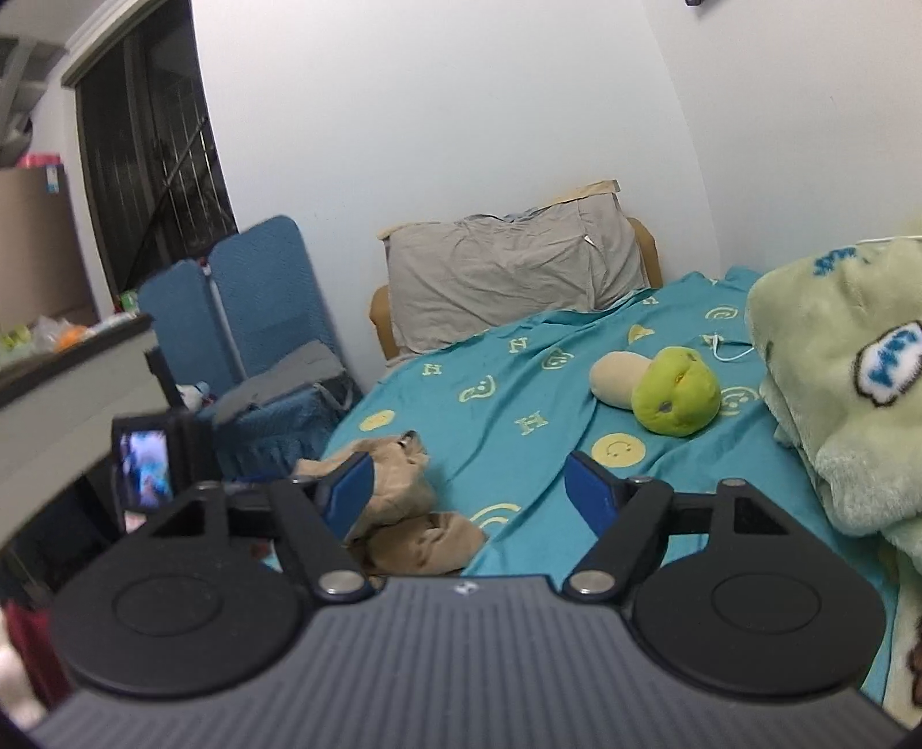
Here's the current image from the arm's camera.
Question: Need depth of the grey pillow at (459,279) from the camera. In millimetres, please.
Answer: 1088 millimetres

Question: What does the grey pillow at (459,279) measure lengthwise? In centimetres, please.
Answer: 68.8 centimetres

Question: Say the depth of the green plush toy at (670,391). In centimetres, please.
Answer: 48.8 centimetres

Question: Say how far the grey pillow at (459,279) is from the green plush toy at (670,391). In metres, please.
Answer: 0.702 metres

